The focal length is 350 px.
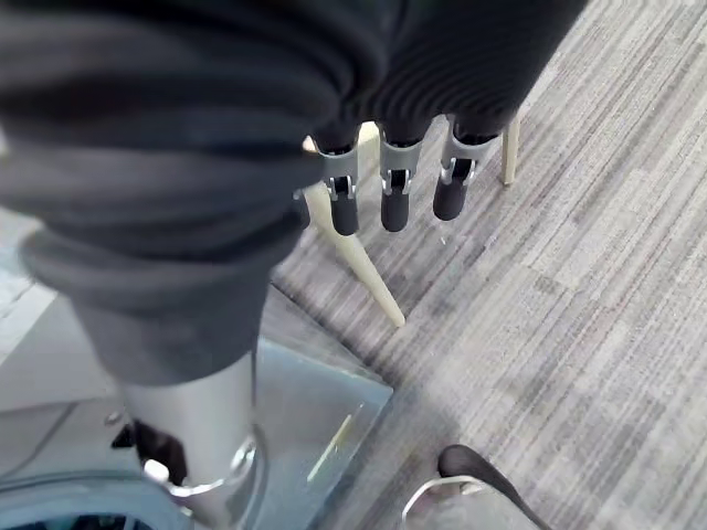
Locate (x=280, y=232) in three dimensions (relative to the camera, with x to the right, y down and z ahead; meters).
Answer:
(-0.010, -0.009, 0.061)

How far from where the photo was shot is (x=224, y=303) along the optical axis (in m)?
0.061

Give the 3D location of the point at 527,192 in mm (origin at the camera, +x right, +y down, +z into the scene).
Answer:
(348, -164, 639)

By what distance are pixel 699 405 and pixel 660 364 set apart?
0.242ft

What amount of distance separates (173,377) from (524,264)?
0.652 meters

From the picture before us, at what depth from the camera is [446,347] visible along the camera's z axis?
1.970 ft

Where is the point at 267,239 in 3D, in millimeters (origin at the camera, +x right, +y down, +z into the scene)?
(-12, -7, 60)

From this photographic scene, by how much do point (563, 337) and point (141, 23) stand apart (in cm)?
66.9

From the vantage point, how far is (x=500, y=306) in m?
0.599

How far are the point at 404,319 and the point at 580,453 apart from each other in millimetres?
325

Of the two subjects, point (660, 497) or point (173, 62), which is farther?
point (660, 497)

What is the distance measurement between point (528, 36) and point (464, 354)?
58.2 centimetres

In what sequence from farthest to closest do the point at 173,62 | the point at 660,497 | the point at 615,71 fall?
the point at 615,71, the point at 660,497, the point at 173,62

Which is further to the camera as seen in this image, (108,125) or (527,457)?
(527,457)

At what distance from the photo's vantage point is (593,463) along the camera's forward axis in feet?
1.702

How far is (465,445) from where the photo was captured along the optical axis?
0.556 metres

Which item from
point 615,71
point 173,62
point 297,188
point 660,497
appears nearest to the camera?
point 173,62

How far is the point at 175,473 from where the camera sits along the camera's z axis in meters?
0.073

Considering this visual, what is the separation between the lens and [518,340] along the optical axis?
581mm

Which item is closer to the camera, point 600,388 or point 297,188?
point 297,188

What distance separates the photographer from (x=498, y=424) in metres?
0.556

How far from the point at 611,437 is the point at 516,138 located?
0.489m

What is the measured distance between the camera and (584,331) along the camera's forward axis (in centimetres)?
56.5
